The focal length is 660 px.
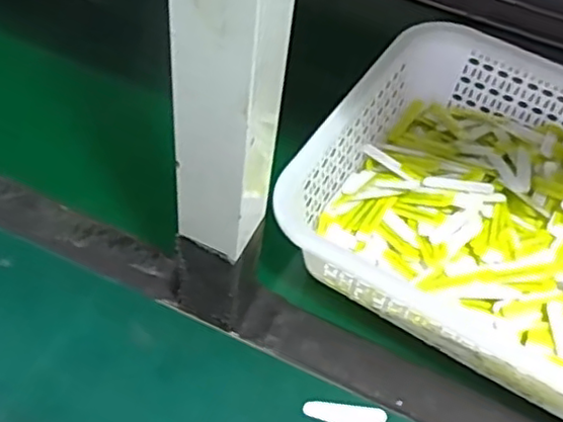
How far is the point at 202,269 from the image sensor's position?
16.37 inches

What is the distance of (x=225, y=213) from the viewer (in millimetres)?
360

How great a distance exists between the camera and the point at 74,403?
1.386ft

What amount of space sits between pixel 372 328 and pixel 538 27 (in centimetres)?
44.5

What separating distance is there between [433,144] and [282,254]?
157mm

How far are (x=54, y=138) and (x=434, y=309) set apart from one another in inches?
31.10

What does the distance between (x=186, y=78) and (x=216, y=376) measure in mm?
219

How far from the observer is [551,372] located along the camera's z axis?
1.393ft

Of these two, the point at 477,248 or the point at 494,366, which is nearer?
the point at 494,366

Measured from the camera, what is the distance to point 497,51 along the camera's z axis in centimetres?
56.6

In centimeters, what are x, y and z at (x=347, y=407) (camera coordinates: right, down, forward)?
(4.5, 13.4, 43.6)

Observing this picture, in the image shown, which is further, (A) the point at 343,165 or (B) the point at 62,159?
(B) the point at 62,159

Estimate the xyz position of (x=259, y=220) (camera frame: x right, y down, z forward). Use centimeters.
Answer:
(-1.4, 0.7, 40.5)

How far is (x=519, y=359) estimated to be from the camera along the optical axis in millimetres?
426

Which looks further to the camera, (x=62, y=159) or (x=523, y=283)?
(x=62, y=159)

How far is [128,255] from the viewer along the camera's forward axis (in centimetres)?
49.7

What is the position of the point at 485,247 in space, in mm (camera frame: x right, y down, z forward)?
(146, 28, 483)

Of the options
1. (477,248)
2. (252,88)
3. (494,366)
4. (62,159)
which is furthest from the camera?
(62,159)

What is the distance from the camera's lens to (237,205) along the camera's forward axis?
352mm

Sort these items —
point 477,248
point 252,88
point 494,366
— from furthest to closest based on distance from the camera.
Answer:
point 477,248 → point 494,366 → point 252,88

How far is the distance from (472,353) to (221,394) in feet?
0.557

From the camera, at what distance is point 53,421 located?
16.27 inches

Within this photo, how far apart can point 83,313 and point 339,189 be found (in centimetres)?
21.9
